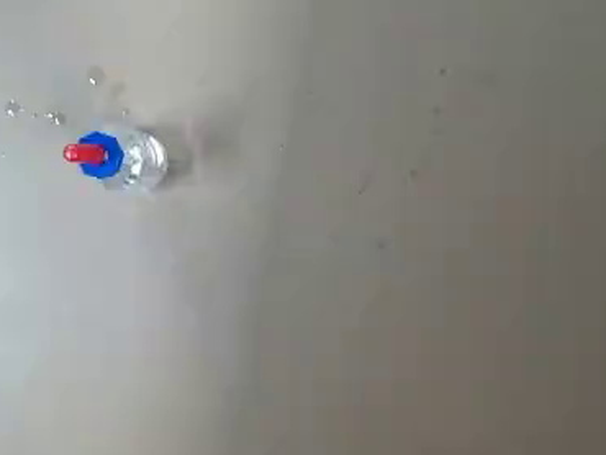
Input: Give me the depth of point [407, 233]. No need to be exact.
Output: 60cm
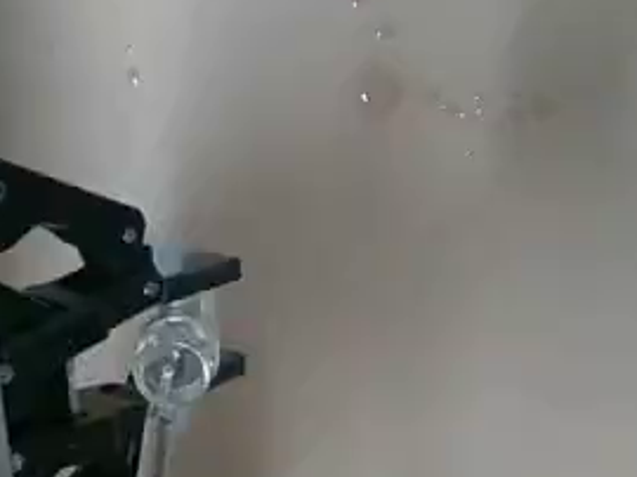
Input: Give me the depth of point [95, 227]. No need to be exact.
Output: 26cm
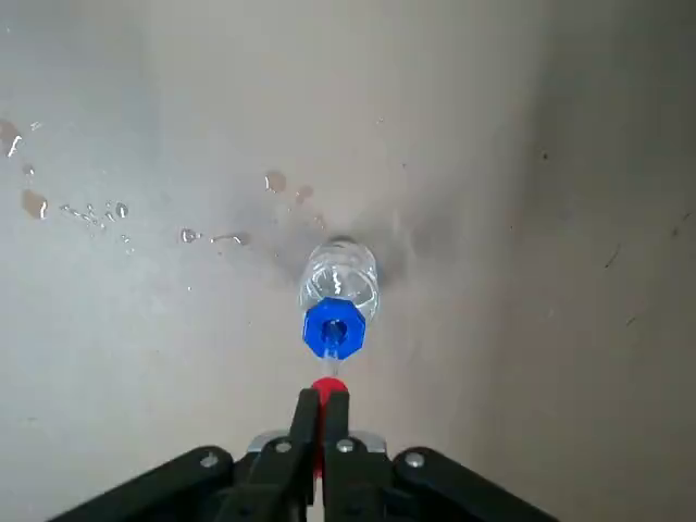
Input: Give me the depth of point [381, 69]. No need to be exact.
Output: 29cm
